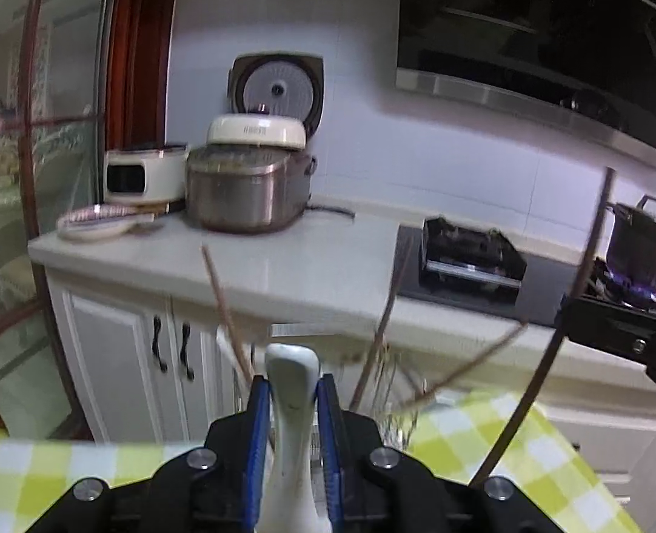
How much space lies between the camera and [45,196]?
803mm

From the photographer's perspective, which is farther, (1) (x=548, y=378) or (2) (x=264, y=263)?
(2) (x=264, y=263)

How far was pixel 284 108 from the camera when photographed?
3.099ft

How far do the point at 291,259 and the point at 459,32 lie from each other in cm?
64.2

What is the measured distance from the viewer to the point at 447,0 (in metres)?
0.642

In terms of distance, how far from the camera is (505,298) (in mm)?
616

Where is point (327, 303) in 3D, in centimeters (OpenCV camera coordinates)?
(0.0, 5.2, 53.0)

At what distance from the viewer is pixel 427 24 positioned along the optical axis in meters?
0.703

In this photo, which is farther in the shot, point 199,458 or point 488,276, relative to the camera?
point 488,276

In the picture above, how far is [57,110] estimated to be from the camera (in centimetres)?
77.1

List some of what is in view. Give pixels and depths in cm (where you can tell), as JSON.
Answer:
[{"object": "kitchen counter", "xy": [296, 273], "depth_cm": 61.8}, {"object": "pot", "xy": [647, 243]}, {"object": "wire utensil rack", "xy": [393, 382]}, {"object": "rice cooker", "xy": [250, 188], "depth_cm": 72.6}, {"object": "stove", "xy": [471, 264], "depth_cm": 69.1}, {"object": "plate", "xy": [96, 222], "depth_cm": 67.8}]

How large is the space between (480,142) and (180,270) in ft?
2.698

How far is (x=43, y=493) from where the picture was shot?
0.246 metres

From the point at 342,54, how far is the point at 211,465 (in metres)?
1.059

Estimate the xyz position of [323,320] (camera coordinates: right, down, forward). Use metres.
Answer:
(-0.006, 0.077, 0.531)

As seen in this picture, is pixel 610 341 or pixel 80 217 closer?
pixel 610 341

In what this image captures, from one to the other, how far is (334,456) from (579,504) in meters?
0.463

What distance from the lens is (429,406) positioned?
1.878 feet
